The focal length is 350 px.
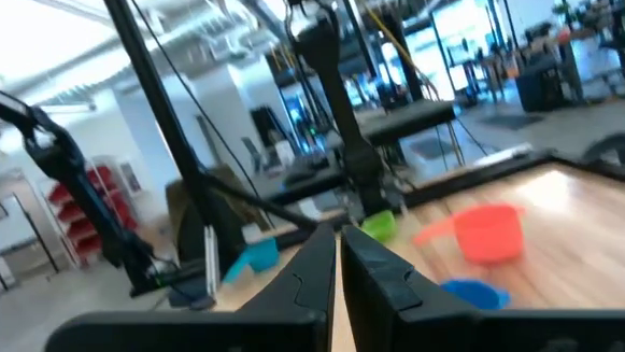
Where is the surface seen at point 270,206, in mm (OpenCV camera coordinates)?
(-93, 67, 774)

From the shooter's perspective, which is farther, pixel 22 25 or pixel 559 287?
pixel 22 25

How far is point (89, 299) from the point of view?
12.530 feet

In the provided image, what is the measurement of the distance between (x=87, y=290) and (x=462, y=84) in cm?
577.9

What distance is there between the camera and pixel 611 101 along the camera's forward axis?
13.576 feet

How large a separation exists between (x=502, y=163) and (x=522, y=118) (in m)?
4.831

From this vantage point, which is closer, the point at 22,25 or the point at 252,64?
the point at 22,25

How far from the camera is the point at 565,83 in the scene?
4574mm

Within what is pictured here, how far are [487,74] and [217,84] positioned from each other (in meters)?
4.081

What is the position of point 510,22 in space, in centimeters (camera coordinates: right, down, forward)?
(277.1, -215.3, 489.8)

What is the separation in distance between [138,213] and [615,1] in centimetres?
689.2

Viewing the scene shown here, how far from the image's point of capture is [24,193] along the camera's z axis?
5243 mm

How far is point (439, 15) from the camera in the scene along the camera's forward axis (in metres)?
5.024

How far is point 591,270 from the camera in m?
0.381

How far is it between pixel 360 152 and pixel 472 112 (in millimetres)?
5354

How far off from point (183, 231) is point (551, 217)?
2.035 metres

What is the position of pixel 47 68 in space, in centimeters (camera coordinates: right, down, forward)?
(-365.3, -148.5, 472.2)

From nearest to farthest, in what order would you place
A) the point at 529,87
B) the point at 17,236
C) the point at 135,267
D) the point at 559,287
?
the point at 559,287
the point at 135,267
the point at 529,87
the point at 17,236

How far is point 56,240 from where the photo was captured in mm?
5390

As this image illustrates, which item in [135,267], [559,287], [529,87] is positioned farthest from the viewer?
[529,87]

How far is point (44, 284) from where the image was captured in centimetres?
516.8

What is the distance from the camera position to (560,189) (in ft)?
1.916

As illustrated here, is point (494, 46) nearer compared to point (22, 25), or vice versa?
point (22, 25)
